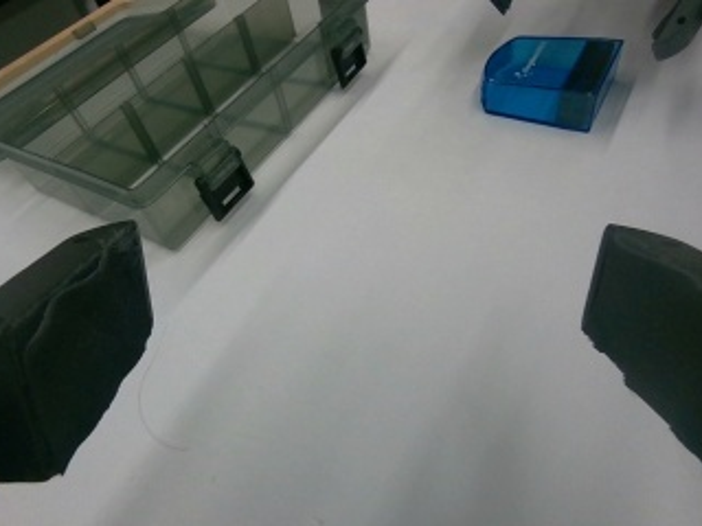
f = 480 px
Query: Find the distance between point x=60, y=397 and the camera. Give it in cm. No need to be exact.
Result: approx. 7 centimetres
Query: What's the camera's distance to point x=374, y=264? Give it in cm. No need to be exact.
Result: approx. 20 centimetres
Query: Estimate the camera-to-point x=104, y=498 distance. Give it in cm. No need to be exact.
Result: approx. 15 centimetres
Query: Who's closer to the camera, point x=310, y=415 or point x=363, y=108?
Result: point x=310, y=415
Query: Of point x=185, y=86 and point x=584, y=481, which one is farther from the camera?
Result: point x=185, y=86
